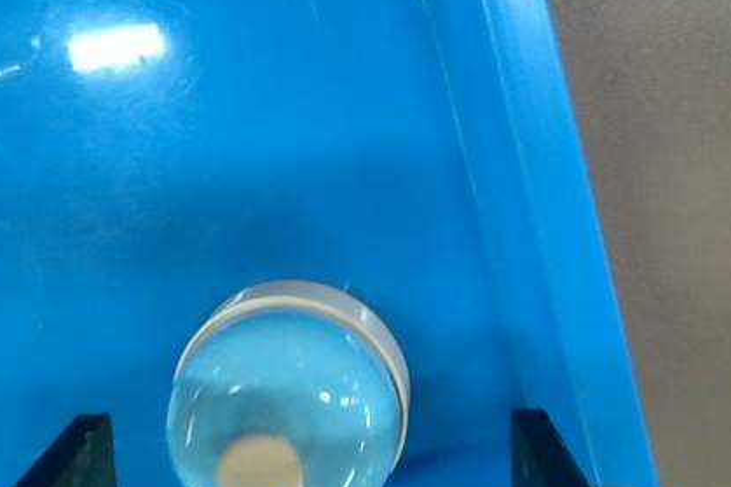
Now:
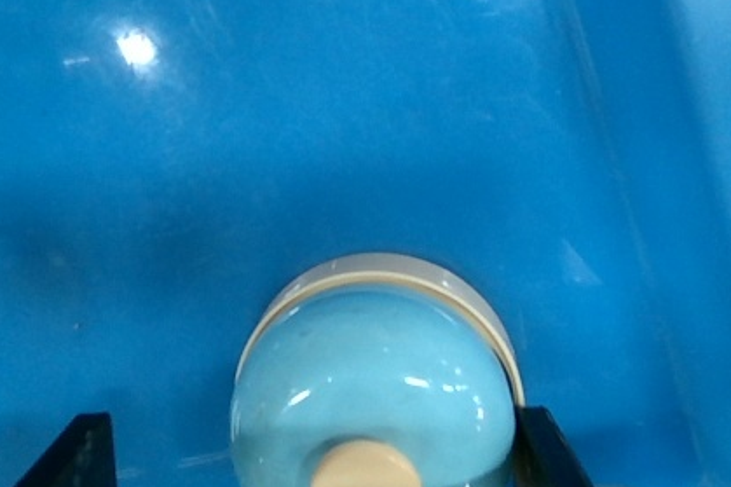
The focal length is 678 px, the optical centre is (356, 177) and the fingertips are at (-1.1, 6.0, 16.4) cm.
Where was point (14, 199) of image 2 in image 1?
out of view
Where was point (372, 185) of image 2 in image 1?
[298, 215]
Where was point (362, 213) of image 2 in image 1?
[291, 239]
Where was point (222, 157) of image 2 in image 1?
[175, 177]
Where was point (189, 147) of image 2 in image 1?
[147, 162]
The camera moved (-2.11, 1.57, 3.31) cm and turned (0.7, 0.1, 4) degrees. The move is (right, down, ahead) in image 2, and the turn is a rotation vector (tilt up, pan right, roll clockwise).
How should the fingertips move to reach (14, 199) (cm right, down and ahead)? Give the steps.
Match in image 1: out of view, so can't triangulate
Depth ~ 16.2 cm
Right of the camera = (x - centre x) * depth / focal length = (14 - 356) * 16.2 / 678 = -8.2 cm
Down from the camera = (y - centre y) * depth / focal length = (199 - 177) * 16.2 / 678 = 0.5 cm
From the fingertips = (right, down, depth) - fingertips = (-8.2, 0.5, 16.2) - (-1.1, 6.0, 16.4) = (-7.1, -5.5, -0.2) cm
Between the fingers? no
